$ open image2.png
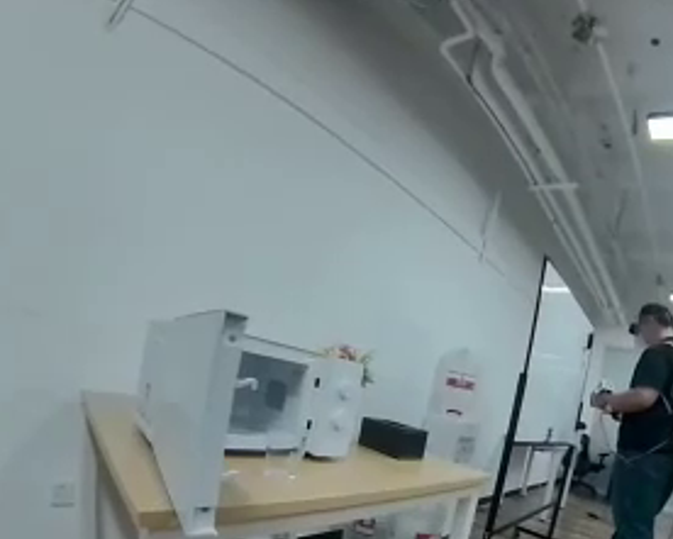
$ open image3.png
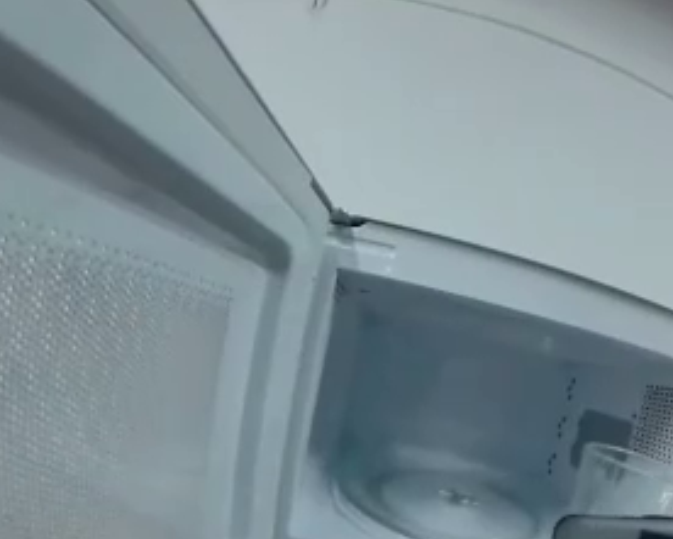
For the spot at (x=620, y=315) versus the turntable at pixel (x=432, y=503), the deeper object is the turntable at pixel (x=432, y=503).
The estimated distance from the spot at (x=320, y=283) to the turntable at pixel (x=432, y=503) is 0.23 m.
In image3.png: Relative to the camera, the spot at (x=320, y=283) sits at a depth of 0.23 m.
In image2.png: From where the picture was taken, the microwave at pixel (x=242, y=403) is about 0.89 m away.
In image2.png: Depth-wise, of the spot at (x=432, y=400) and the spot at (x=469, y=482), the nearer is the spot at (x=469, y=482).
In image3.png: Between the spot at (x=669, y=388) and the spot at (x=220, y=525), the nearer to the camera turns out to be the spot at (x=220, y=525).
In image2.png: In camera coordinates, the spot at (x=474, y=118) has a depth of 2.97 m.
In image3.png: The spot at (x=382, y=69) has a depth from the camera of 1.01 m.
